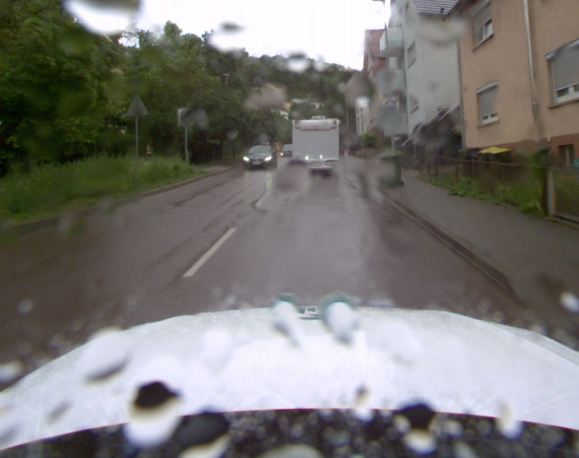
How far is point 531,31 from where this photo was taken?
36.0ft

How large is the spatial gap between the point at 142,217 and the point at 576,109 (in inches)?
396

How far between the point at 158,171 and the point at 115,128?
63.9ft

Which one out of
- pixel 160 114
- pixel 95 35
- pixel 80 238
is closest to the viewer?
pixel 80 238

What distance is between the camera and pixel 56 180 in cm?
1094

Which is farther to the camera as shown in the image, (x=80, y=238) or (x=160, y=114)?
(x=160, y=114)

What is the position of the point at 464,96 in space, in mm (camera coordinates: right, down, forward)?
(6957, -5121, 16639)

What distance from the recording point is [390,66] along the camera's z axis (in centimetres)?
3147

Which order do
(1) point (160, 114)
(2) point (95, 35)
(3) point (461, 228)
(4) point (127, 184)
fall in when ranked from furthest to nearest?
(1) point (160, 114), (4) point (127, 184), (2) point (95, 35), (3) point (461, 228)

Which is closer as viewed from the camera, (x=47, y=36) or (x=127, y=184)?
(x=47, y=36)

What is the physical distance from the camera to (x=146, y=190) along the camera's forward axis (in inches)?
551

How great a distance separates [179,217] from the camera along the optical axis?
9.53 m

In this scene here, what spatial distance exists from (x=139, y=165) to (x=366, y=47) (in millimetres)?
33883

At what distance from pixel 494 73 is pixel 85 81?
12.2 m

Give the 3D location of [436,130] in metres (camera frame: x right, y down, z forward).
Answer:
(6.97, -4.55, 20.20)

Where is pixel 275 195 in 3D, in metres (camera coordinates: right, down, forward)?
(-0.36, -1.00, 13.00)

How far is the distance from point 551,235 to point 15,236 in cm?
869

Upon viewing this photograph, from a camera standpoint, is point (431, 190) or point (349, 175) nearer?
point (431, 190)

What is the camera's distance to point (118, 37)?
12.2m

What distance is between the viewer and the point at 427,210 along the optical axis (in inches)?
354

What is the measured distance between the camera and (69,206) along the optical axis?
10490 millimetres

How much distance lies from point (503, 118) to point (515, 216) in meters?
7.22

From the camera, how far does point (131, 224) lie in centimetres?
899
